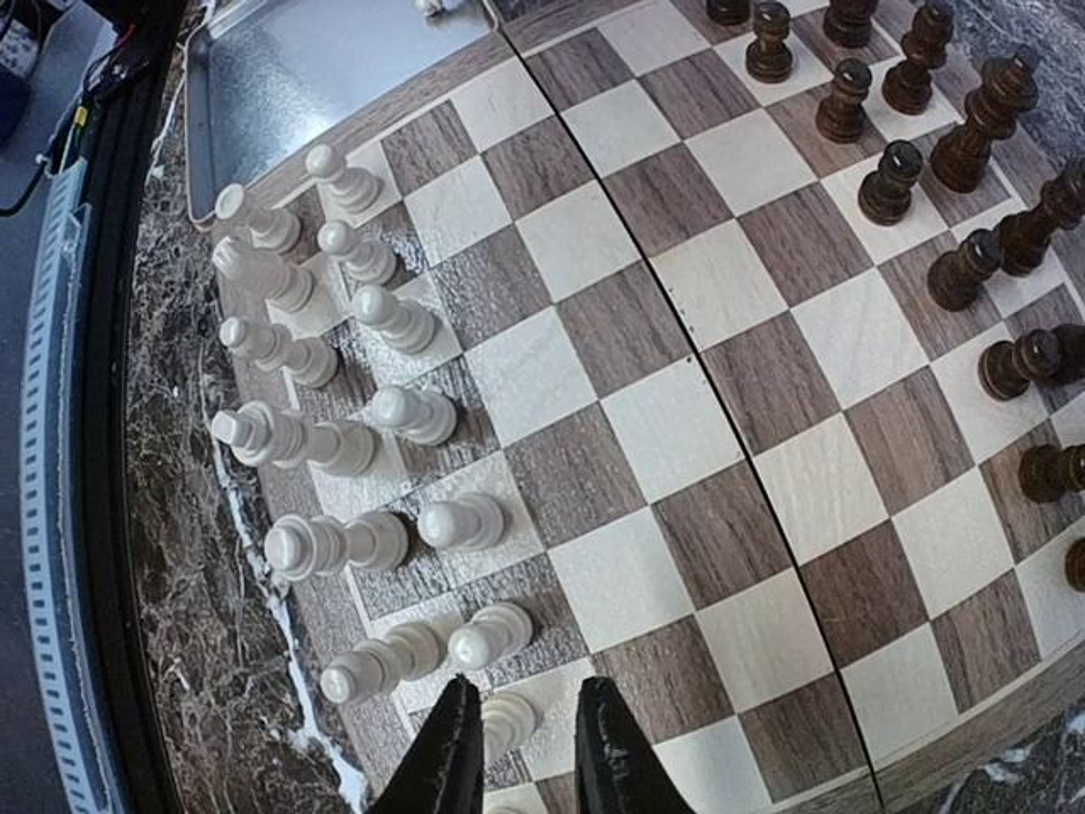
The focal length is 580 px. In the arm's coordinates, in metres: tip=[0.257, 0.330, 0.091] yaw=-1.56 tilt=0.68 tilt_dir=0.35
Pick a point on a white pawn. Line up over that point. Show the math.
White pawn: pixel (507, 718)
Going straight down, the gripper lands at: (582, 642)
Offset right in the image: about -0.021 m
Offset up in the image: about -0.024 m
Image right, in the arm's axes = (cos(yaw), sin(yaw)) = (cos(-1.56), sin(-1.56)) = (0.011, -1.000)
Image up, in the arm's axes = (-sin(yaw), cos(yaw)) = (1.000, 0.011)
Move = offset right * image right + offset up * image up = -0.021 * (0.011, -1.000) + (-0.024) * (1.000, 0.011) = (-0.024, 0.021) m
New position = tip + move = (0.257, 0.330) + (-0.024, 0.021) = (0.233, 0.351) m
Length of the move = sqrt((-0.024)^2 + 0.021^2) = 0.032 m
Lined up before moving (within 0.02 m)? 0.032 >= 0.02, so no
